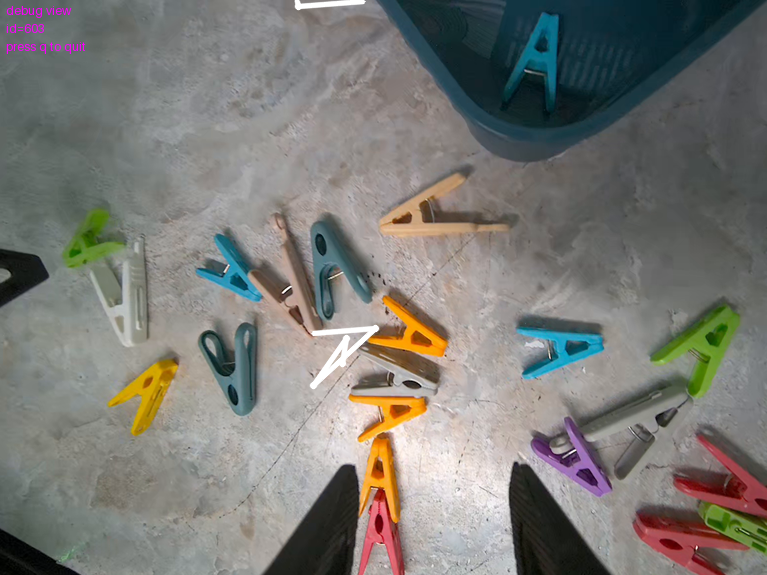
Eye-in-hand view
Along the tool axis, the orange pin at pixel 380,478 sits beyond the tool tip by 0.082 metres.
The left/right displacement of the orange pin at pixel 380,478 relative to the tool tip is 0.029 metres to the left.
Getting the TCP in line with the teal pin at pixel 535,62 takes 0.063 metres to the right and 0.114 metres up.
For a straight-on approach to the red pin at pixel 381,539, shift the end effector 0.028 metres to the left and 0.139 metres down.
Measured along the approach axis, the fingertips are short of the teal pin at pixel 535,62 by 0.167 metres.
